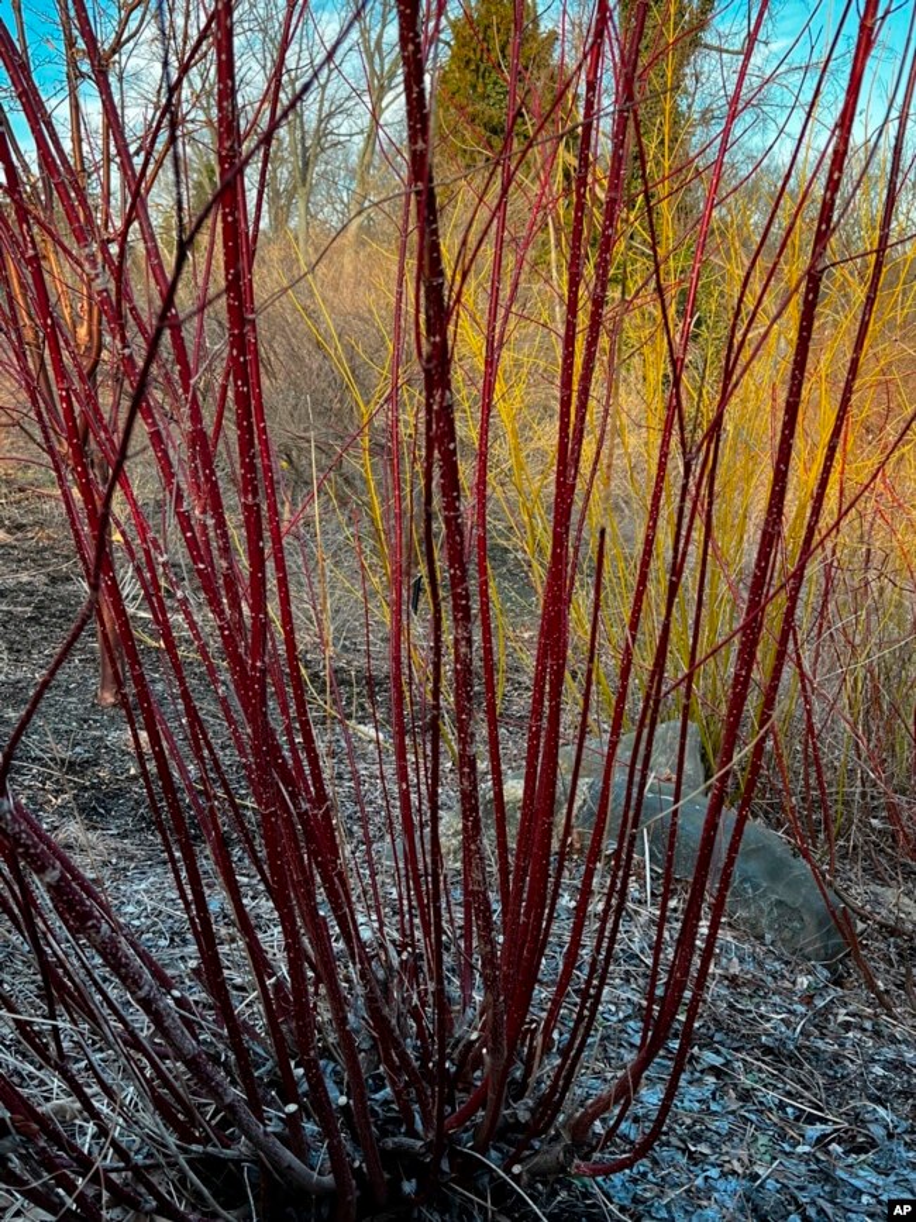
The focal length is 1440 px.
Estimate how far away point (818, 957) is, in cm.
277.2
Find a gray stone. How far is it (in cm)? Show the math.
Pixel: (758, 861)
Edges: (510, 774), (846, 946)
Apparent span = √((846 − 510)² + (946 − 774)²) = 377 px
Actual span ≈ 75.0 cm
Depth = focal length × actual span / apparent span = 1440 × 75.0 / 377 = 286.5 cm
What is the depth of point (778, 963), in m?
2.741
